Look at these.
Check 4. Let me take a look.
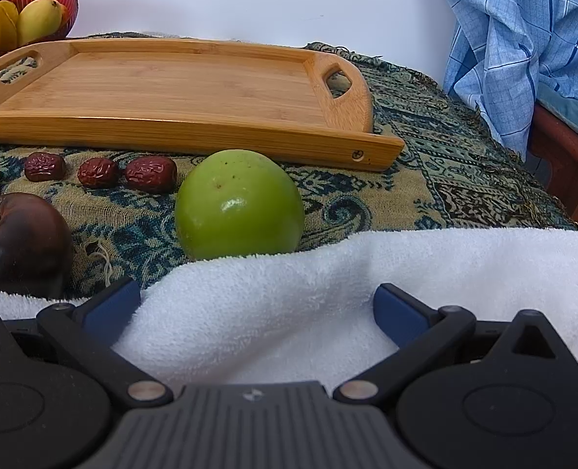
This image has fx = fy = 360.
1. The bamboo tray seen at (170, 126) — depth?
about 20.9 cm
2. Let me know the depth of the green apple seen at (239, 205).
about 13.7 cm
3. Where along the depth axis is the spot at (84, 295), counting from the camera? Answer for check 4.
about 14.1 cm
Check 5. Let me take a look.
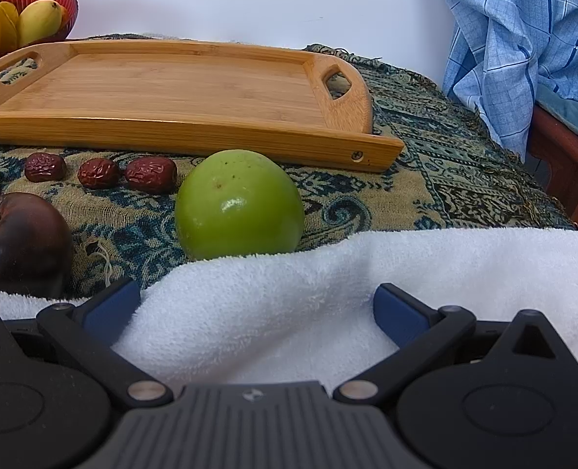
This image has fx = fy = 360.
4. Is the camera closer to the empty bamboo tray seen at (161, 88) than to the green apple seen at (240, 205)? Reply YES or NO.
NO
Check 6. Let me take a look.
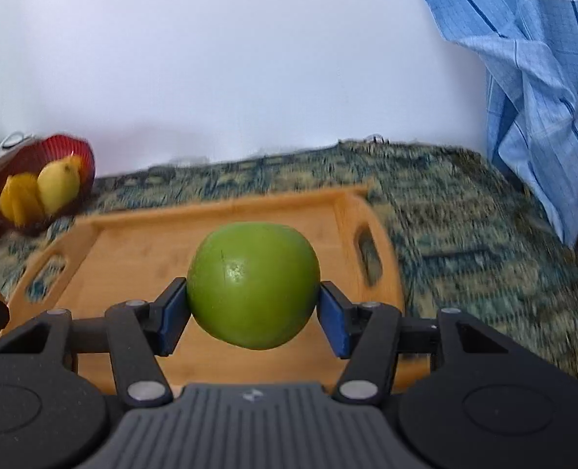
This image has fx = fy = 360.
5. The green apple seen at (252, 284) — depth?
about 11.8 cm
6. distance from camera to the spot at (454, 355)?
about 7.1 cm
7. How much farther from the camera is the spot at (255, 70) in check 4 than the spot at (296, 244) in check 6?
23.3 cm
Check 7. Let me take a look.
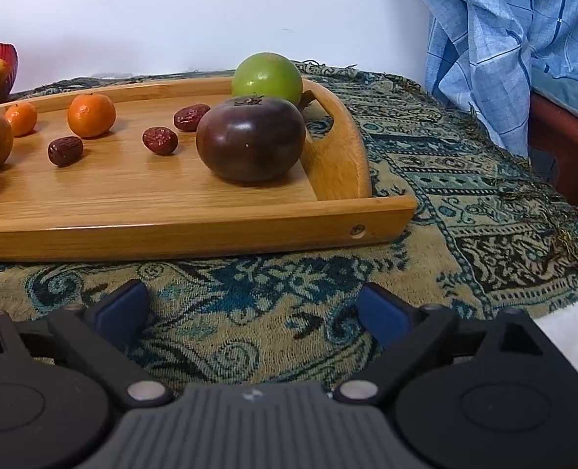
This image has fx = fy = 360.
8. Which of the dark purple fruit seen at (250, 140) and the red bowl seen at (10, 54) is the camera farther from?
the red bowl
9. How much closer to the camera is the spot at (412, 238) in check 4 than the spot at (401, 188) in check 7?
6.9 cm
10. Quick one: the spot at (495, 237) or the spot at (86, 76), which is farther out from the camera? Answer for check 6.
the spot at (86, 76)
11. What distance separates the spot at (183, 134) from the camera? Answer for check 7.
about 26.9 cm
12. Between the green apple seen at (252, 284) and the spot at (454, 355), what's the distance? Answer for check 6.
about 6.8 cm
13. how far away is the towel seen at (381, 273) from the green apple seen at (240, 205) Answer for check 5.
about 6.4 cm
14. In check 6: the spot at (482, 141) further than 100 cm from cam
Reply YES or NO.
NO
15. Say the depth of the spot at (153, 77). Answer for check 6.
about 62.4 cm
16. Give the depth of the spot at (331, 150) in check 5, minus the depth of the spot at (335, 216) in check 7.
6.2 cm
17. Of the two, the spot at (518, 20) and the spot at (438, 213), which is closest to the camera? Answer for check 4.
the spot at (438, 213)
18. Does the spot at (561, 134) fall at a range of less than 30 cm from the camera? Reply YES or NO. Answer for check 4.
NO
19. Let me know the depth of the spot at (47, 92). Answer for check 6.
about 62.8 cm
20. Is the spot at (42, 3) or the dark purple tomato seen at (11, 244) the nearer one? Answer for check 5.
the dark purple tomato seen at (11, 244)
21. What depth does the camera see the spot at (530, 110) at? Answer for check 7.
about 43.7 cm
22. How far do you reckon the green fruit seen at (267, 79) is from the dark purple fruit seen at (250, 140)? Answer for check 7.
about 9.6 cm
